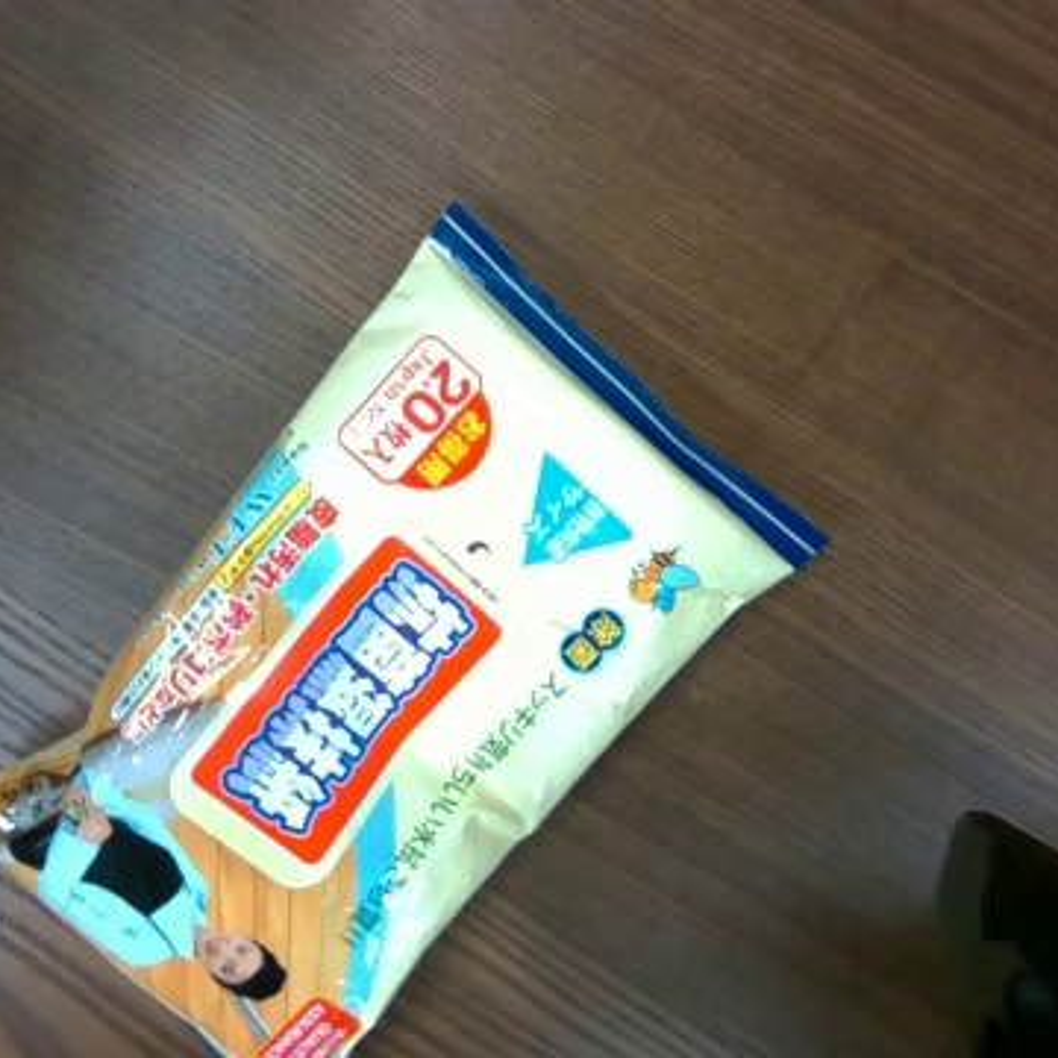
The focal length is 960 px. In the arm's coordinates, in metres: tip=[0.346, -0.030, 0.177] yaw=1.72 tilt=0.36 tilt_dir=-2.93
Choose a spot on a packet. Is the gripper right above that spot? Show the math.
Packet: pixel (492, 545)
Spot straight below the gripper: (466, 600)
Offset right in the image ~ 0.006 m
Offset up in the image ~ 0.014 m
Image right, in the arm's axes = (cos(yaw), sin(yaw)) = (cos(1.72), sin(1.72)) = (-0.149, 0.989)
Image up, in the arm's axes = (-sin(yaw), cos(yaw)) = (-0.989, -0.149)
Move = offset right * image right + offset up * image up = 0.006 * (-0.149, 0.989) + 0.014 * (-0.989, -0.149) = (-0.015, 0.004) m
Goal = tip + move = (0.346, -0.030) + (-0.015, 0.004) = (0.331, -0.026) m
Distance to move = sqrt((-0.015)**2 + 0.004**2) = 0.016 m
Lined up (within 0.02 m)? 0.016 < 0.02, so yes
